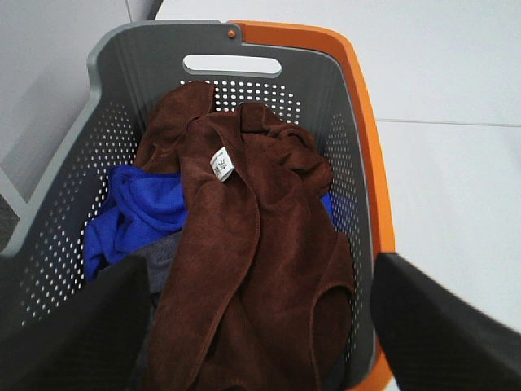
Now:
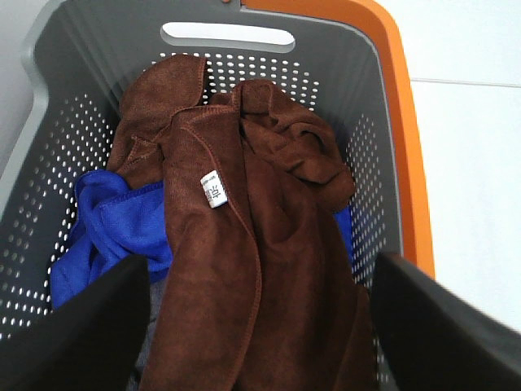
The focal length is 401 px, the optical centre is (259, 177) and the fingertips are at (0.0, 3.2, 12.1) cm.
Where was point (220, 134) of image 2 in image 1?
[226, 128]
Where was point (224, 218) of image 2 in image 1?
[229, 186]
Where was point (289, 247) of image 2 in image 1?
[281, 205]
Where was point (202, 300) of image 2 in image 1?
[212, 234]
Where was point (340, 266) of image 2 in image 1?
[323, 220]
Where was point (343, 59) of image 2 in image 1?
[318, 79]
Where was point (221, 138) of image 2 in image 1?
[227, 130]
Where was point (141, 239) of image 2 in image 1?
[161, 205]
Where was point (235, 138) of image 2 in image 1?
[237, 135]
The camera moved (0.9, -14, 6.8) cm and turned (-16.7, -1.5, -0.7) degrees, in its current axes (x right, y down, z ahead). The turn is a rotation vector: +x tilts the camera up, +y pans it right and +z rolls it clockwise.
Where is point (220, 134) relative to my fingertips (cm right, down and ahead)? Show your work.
Same point in image 1: (226, 128)
Lens distortion: small
With the camera's turn undone = (226, 128) rotated by (16.7, 1.5, 0.7) degrees = (236, 1)
Disparity in y = 1 − 134 = -133 px
Pixels from centre = 1 − 177 = -176 px
Depth = (focal length × move down − pixels from centre × move ahead) / disparity = (401 × (-14) − (-176) × 6.8) / (-133) = (-5614 − (-1196.8)) / (-133) = -4417.2 / (-133) = 33.2 cm
Right of the camera = (x − centre x) × depth / focal length = (220 − 259) × 33.2 / 401 = -3.2 cm
Down from the camera = (y − centre y) × depth / focal length = (134 − 177) × 33.2 / 401 = -3.6 cm
Offset = (right, down, depth) − fingertips = (-3.2, -3.6, 33.2) − (0.0, 3.2, 12.1) = (-3.2, -6.8, 21.1) cm
If I closed now, would that point be between the fingertips? no
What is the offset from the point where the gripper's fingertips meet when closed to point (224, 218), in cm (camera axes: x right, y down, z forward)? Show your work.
Same point in image 1: (229, 186)
Lens distortion: small
With the camera's turn undone = (229, 186) rotated by (16.7, 1.5, 0.7) degrees = (239, 66)
Disparity in y = 66 − 218 = -152 px
Pixels from centre = 66 − 177 = -111 px
Depth = (focal length × move down − pixels from centre × move ahead) / disparity = (401 × (-14) − (-111) × 6.8) / (-152) = (-5614 − (-754.8)) / (-152) = -4859.2 / (-152) = 32.0 cm
Right of the camera = (x − centre x) × depth / focal length = (224 − 259) × 32.0 / 401 = -2.8 cm
Down from the camera = (y − centre y) × depth / focal length = (218 − 177) × 32.0 / 401 = 3.3 cm
Offset = (right, down, depth) − fingertips = (-2.8, 3.3, 32.0) − (0.0, 3.2, 12.1) = (-2.8, 0.1, 19.9) cm
If I closed now, would that point be between the fingertips? no
